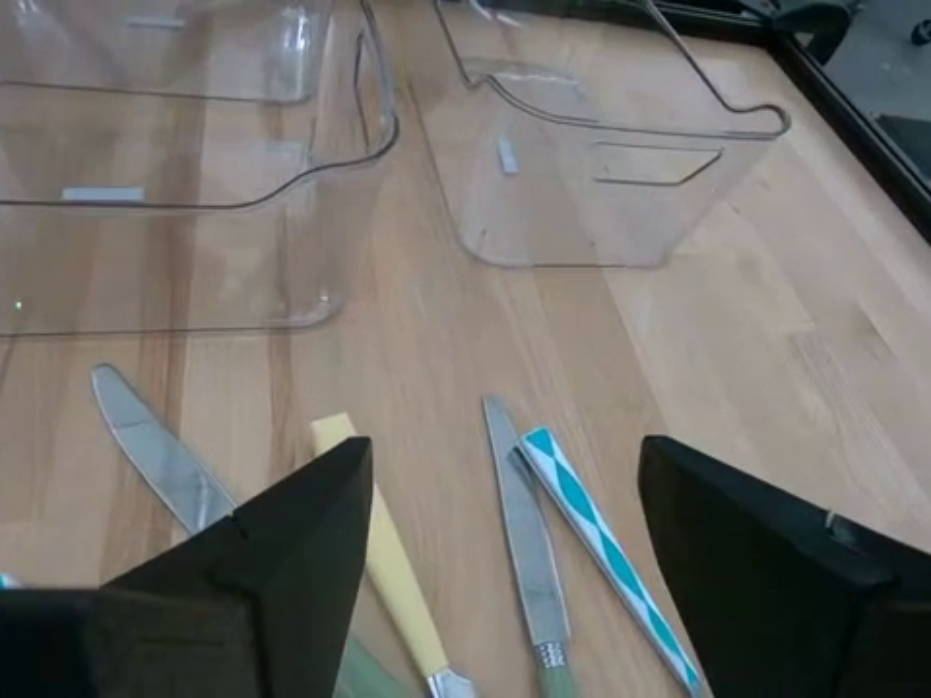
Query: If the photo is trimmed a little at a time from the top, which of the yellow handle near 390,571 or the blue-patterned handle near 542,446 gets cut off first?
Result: The blue-patterned handle.
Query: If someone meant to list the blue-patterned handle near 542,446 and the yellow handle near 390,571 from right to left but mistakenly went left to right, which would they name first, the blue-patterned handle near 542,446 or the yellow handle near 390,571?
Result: The yellow handle.
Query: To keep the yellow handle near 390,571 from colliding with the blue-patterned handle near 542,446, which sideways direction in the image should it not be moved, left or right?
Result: Right.
